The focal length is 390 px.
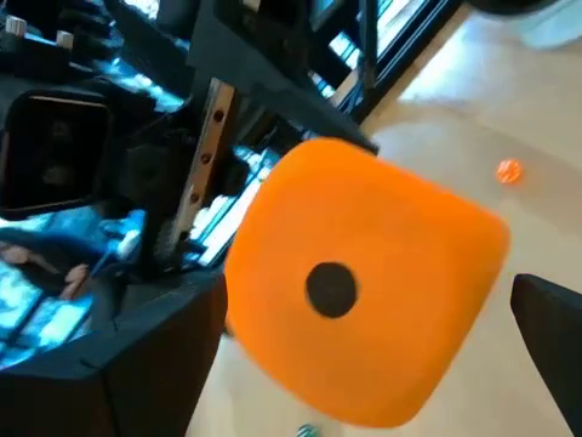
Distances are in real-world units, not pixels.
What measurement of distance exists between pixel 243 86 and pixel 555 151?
291 mm

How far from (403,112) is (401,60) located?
0.315ft

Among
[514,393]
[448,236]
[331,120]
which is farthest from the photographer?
[514,393]

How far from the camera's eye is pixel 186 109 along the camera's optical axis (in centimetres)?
19.0

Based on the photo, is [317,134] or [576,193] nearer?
[317,134]

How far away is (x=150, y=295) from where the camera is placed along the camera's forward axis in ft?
0.669

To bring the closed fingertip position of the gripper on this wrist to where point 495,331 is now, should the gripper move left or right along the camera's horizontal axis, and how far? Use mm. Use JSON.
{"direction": "right", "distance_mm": 133}

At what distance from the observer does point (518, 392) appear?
24.7 centimetres

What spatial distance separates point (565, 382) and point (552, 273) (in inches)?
9.04

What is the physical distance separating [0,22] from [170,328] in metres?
0.170

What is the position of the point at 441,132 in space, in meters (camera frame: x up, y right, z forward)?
(0.104, 0.183, 0.461)

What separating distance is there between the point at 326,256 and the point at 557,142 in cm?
30.7

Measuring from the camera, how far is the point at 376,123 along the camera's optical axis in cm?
60.3

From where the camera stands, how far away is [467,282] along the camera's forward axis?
0.113 meters

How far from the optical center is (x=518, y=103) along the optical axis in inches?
15.14

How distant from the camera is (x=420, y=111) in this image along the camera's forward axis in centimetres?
52.2

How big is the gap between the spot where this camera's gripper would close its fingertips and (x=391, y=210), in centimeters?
2.7

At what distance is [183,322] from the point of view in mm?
85

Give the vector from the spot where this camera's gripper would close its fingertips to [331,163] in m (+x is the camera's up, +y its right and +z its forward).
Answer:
(0.038, -0.007, 0.017)

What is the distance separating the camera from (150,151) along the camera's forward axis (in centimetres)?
18.6

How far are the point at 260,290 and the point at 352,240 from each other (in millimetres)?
36

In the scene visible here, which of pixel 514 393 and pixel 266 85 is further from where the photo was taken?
pixel 514 393

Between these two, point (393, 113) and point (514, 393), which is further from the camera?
point (393, 113)

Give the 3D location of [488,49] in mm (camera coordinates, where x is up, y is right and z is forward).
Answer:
(214, 249, 474)

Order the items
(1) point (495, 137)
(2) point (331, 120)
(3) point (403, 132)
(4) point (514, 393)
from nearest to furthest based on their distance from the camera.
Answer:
(2) point (331, 120) → (4) point (514, 393) → (1) point (495, 137) → (3) point (403, 132)

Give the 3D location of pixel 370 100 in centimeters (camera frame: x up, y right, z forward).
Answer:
(18.5, 12.5, 60.7)

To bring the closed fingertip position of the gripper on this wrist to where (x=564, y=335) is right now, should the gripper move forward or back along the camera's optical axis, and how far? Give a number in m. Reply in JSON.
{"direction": "back", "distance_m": 0.028}
